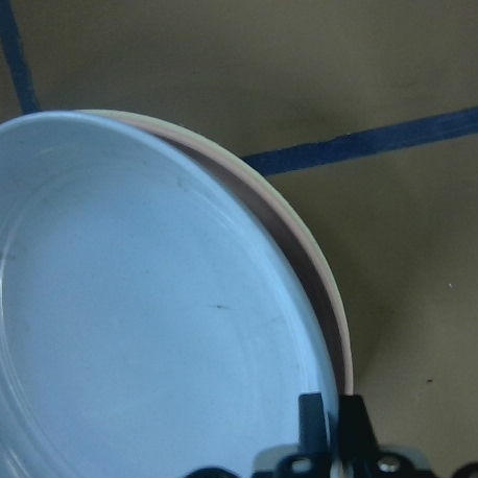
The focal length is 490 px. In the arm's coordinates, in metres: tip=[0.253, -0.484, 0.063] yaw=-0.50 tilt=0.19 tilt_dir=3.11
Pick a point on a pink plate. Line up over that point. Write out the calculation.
Pink plate: pixel (308, 262)
Going straight down, the gripper lands at: (339, 378)
Gap right in the picture ≈ -0.012 m
Gap up in the picture ≈ 0.047 m
Picture right, in the arm's axes = (cos(yaw), sin(yaw)) = (cos(-0.50), sin(-0.50)) = (0.878, -0.479)
Picture up, in the arm's axes = (-sin(yaw), cos(yaw)) = (0.479, 0.878)
Move = gap right · picture right + gap up · picture up = -0.012 · (0.878, -0.479) + 0.047 · (0.479, 0.878) = (0.012, 0.047) m
New position = tip + move = (0.253, -0.484) + (0.012, 0.047) = (0.265, -0.437) m
Distance to move = √(0.012² + 0.047²) = 0.049 m
Lined up already (within 0.02 m)? 0.049 ≥ 0.02, so no
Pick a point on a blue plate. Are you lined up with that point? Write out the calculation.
Blue plate: pixel (137, 325)
Going straight down, the gripper lands at: (339, 378)
Gap right in the picture ≈ -0.089 m
Gap up in the picture ≈ 0.017 m
Picture right, in the arm's axes = (cos(yaw), sin(yaw)) = (cos(-0.50), sin(-0.50)) = (0.878, -0.479)
Picture up, in the arm's axes = (-sin(yaw), cos(yaw)) = (0.479, 0.878)
Move = gap right · picture right + gap up · picture up = -0.089 · (0.878, -0.479) + 0.017 · (0.479, 0.878) = (-0.070, 0.058) m
New position = tip + move = (0.253, -0.484) + (-0.070, 0.058) = (0.183, -0.426) m
Distance to move = √((-0.070)² + 0.058²) = 0.091 m
Lined up (within 0.02 m)? 0.091 ≥ 0.02, so no
